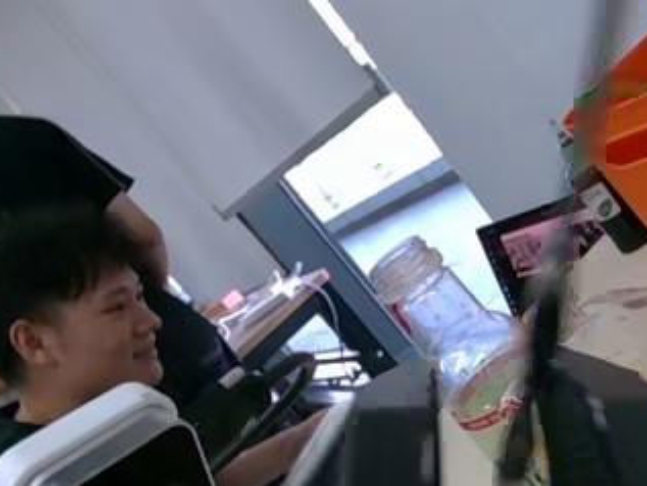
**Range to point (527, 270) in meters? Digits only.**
1.116

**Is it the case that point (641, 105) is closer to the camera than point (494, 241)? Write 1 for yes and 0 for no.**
1

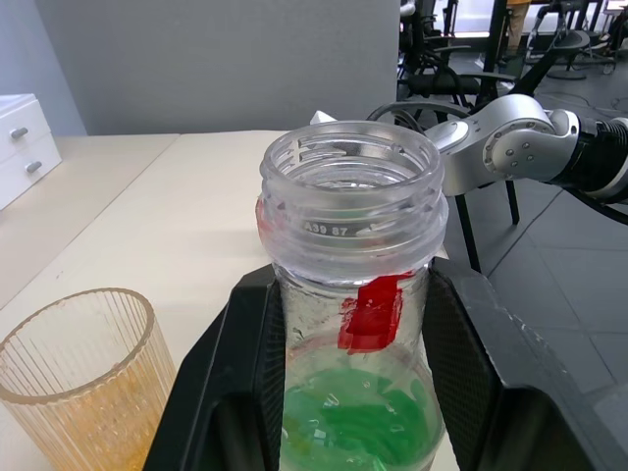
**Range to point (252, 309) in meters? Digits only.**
0.074

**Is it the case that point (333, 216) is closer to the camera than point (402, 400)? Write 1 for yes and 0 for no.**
1

